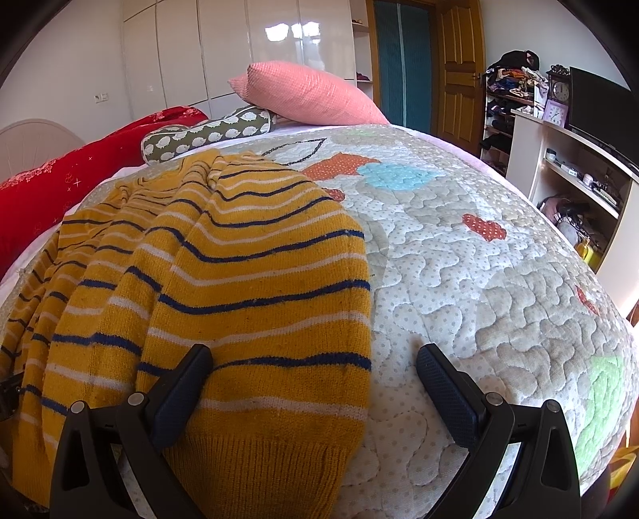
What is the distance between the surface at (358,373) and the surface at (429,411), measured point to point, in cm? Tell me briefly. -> From the surface at (358,373) to the surface at (429,411) it is 3.5 centimeters.
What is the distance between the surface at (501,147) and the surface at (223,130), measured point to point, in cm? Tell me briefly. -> From the surface at (501,147) to the surface at (223,130) it is 204.7 centimeters.
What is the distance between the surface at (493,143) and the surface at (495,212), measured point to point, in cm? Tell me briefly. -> From the surface at (493,143) to the surface at (495,212) it is 209.9 centimeters.
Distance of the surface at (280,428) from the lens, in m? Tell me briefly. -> Seen from the camera, the surface at (280,428) lies at a depth of 0.075 meters.
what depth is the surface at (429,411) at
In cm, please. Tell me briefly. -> The distance from the camera to the surface at (429,411) is 8.0 centimeters.
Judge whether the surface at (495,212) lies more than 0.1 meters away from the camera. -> yep
